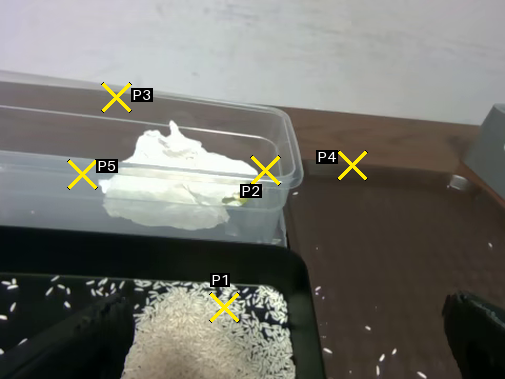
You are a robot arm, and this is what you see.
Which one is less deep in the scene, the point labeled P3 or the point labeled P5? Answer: The point labeled P5
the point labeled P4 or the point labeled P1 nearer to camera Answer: The point labeled P1
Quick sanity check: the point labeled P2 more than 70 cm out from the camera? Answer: No
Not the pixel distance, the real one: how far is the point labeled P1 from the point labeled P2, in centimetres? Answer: About 14.7 cm
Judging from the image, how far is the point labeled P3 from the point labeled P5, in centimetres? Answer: About 12.7 cm
